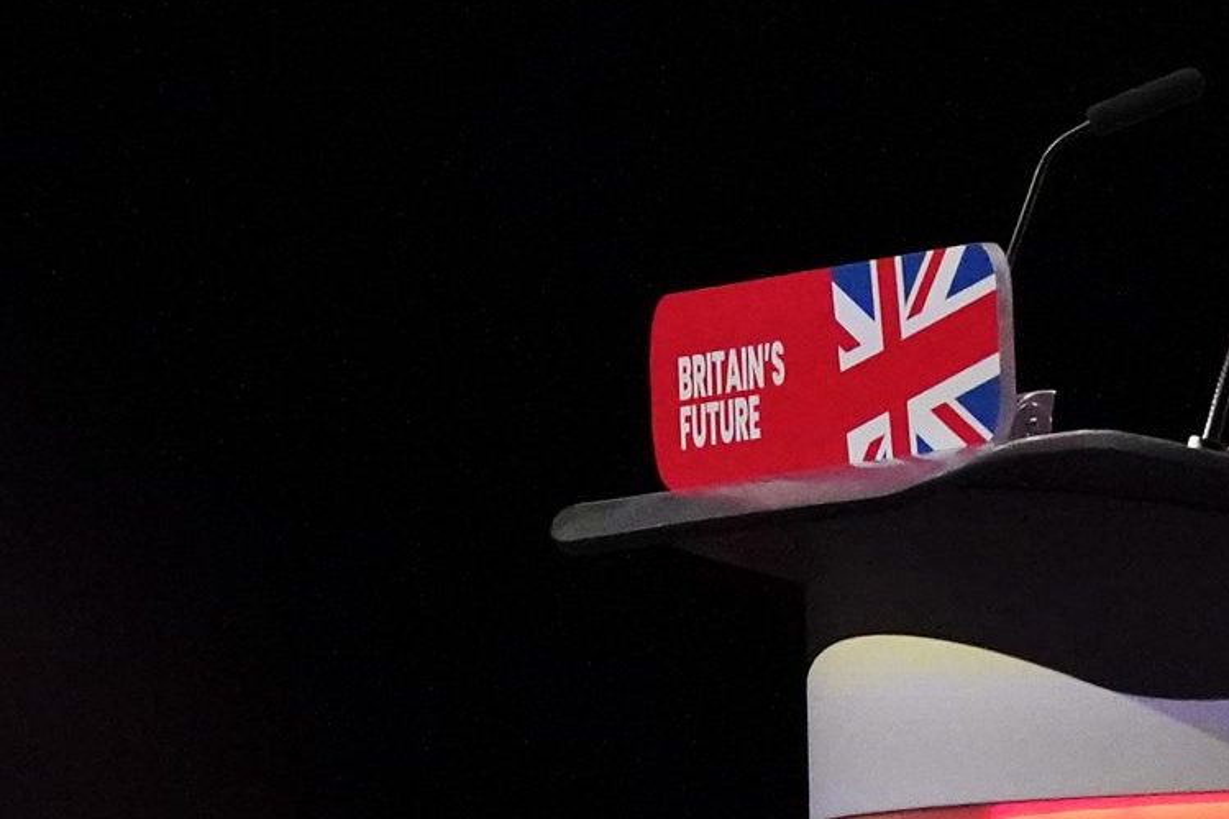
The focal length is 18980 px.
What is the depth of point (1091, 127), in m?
8.70
